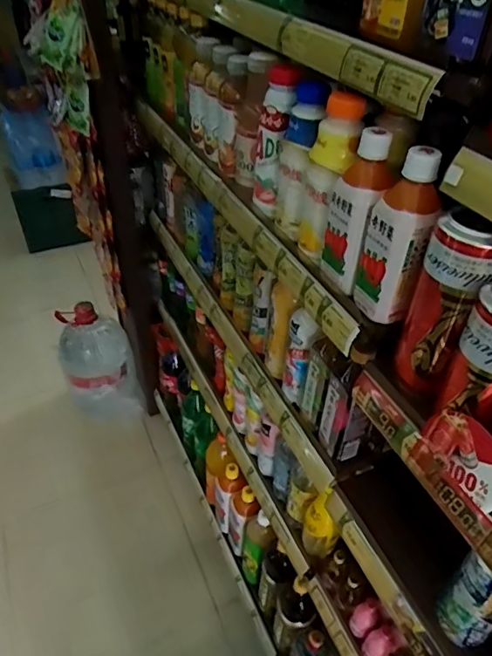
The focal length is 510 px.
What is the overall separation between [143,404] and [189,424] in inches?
16.13

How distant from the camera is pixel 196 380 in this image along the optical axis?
1.336 m

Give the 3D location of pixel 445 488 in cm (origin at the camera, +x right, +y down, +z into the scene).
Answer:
(19.0, 15.3, 48.3)

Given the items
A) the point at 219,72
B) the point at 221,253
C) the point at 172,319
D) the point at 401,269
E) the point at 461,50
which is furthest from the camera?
the point at 172,319

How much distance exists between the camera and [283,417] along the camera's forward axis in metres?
0.826

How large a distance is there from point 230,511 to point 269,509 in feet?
0.740

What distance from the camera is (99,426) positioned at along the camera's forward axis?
175.4 cm

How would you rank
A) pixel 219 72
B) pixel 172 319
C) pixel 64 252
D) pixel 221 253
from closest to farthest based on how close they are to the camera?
pixel 219 72, pixel 221 253, pixel 172 319, pixel 64 252

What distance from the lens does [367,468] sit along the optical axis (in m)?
0.776

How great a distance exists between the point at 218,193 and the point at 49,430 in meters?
1.343

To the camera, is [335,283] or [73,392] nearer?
[335,283]

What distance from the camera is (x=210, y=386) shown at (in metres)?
1.246

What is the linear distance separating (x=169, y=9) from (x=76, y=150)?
0.419m

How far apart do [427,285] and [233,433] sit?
2.535 ft

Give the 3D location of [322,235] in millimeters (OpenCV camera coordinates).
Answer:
(88, -106, 584)

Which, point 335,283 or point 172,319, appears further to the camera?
point 172,319

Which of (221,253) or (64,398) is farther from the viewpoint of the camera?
(64,398)

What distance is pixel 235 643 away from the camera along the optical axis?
52.90 inches

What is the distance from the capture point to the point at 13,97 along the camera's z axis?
1.597 m

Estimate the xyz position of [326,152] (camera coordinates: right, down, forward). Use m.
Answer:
(0.088, -0.191, 0.550)

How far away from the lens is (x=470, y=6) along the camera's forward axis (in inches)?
15.32

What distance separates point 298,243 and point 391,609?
47.9 cm

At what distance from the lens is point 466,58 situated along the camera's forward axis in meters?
0.410
